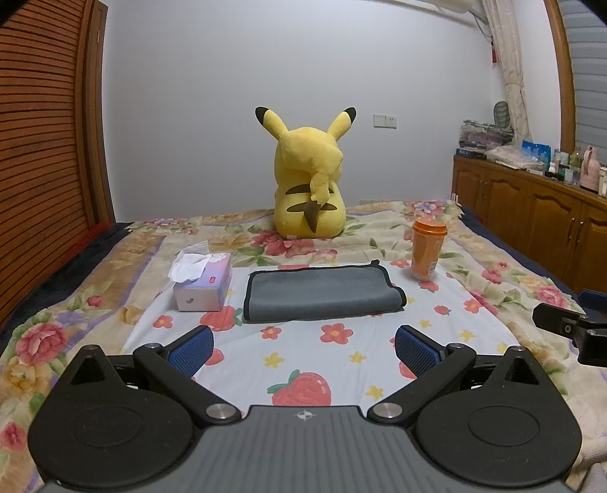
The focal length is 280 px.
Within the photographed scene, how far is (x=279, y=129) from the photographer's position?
0.891 metres

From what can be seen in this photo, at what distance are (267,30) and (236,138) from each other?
0.795 metres

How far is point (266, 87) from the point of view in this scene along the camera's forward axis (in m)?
1.540

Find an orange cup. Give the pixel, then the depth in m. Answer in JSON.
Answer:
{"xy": [428, 248], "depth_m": 0.582}

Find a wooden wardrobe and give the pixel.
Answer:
(41, 159)

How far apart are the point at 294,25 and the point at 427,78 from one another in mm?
1004

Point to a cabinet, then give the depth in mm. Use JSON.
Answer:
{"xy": [538, 212], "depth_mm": 1113}

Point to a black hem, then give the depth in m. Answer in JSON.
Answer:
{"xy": [247, 297], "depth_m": 0.523}

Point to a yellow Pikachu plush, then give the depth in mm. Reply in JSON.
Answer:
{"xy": [309, 189], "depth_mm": 852}

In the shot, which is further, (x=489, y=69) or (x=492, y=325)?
(x=489, y=69)

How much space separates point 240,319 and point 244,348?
80 mm

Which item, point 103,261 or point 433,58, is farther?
point 433,58

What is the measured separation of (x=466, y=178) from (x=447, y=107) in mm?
565

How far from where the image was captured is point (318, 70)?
1.528 meters

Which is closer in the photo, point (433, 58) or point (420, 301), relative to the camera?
point (420, 301)

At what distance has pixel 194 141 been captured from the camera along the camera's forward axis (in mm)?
1621

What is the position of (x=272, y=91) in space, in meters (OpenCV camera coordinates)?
(-0.220, -1.099, 1.558)

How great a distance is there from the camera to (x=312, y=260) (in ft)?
2.485

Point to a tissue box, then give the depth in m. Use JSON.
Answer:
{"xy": [201, 280], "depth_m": 0.503}

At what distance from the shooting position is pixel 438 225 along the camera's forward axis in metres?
0.567

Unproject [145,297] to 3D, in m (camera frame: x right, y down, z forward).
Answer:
(-0.370, 0.078, 0.569)

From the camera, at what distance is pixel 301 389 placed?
13.79 inches

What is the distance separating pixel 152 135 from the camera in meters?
1.552
